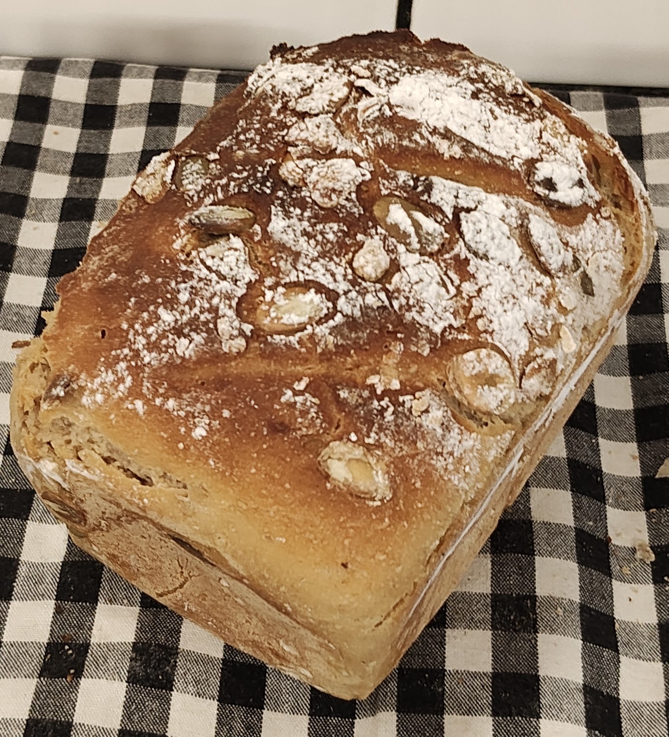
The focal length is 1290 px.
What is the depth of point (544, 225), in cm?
37.6
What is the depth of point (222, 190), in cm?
37.4
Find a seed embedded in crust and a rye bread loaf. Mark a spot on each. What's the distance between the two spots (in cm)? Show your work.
Seed embedded in crust: at (291, 309), depth ≈ 35.4 cm
Rye bread loaf: at (331, 346), depth ≈ 35.2 cm
Difference in the image plane ≈ 1.5 cm
Depth difference = 35.4 − 35.2 = 0.2 cm
Straight-line distance = √(difference in the image plane² + depth difference²) = √(1.5² + 0.2²) = 1.5 cm
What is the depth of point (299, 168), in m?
0.38
